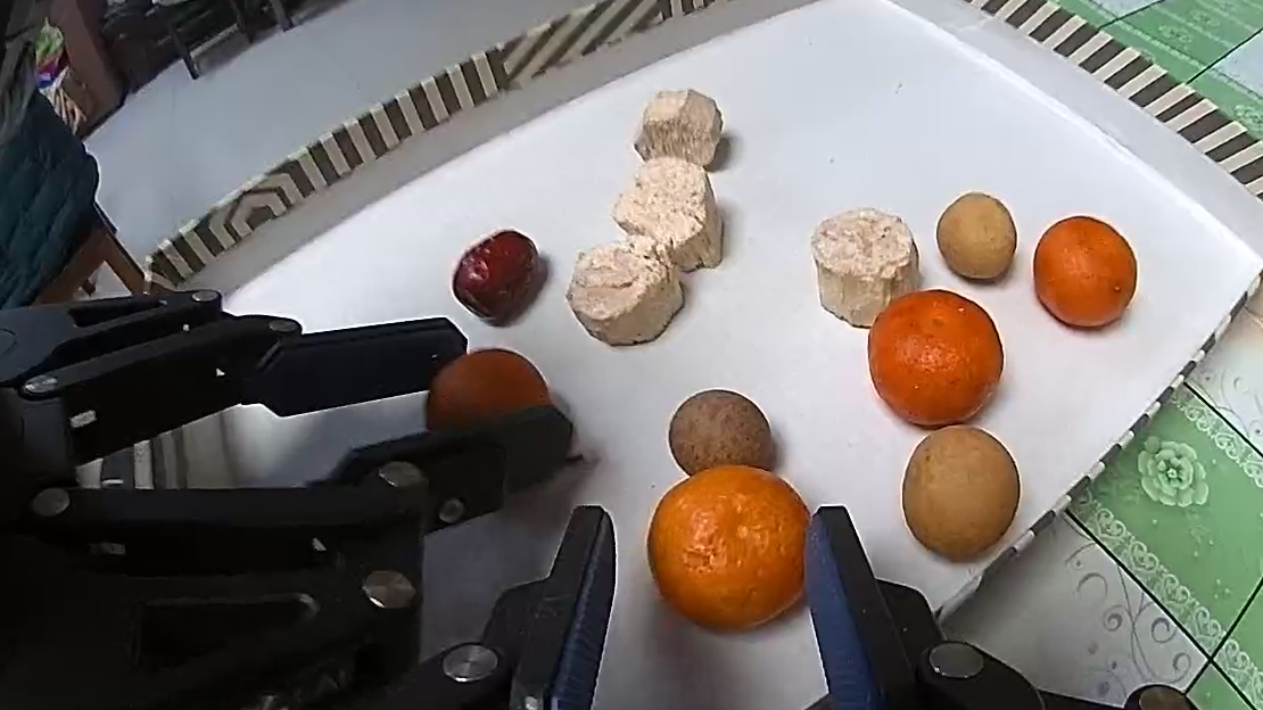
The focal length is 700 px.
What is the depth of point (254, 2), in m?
2.809
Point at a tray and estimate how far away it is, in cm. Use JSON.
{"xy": [859, 80], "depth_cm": 25.6}
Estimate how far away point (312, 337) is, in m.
0.144
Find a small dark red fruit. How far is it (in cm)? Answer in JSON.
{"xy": [498, 275], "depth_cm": 19.3}
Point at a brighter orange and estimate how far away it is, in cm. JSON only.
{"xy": [726, 537], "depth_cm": 12.9}
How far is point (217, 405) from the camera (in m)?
0.132
